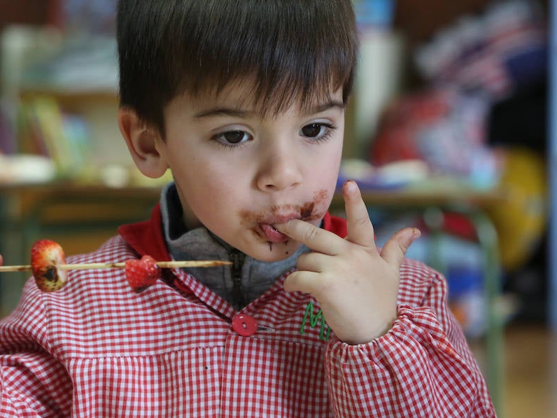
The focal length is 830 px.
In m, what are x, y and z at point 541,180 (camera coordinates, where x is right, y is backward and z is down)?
(1.13, -3.58, -0.12)

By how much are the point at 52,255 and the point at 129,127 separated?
204mm

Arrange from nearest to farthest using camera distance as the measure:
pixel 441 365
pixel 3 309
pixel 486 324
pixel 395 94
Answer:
pixel 441 365, pixel 486 324, pixel 3 309, pixel 395 94

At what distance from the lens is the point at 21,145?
379 cm

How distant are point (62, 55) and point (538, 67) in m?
2.17

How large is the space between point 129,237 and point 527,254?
114 inches

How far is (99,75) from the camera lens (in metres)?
3.92

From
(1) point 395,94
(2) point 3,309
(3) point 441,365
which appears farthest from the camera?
(1) point 395,94

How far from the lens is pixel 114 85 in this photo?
3902 mm

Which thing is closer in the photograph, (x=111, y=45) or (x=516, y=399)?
(x=516, y=399)

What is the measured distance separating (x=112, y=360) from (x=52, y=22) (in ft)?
12.5

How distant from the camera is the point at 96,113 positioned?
409 cm

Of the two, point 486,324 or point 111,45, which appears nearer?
point 486,324

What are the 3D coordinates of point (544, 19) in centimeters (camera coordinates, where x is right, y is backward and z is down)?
(117, -365, -83)

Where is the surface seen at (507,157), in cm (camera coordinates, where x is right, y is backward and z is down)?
(99, -358, -22)

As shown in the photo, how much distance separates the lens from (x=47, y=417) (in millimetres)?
919

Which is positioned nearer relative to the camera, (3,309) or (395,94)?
(3,309)

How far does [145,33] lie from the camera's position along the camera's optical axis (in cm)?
90

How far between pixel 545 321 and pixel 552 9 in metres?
1.33

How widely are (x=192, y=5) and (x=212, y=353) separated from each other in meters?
0.37

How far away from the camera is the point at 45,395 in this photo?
92 cm

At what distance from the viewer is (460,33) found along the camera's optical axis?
12.5 ft

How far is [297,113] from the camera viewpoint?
2.77 ft
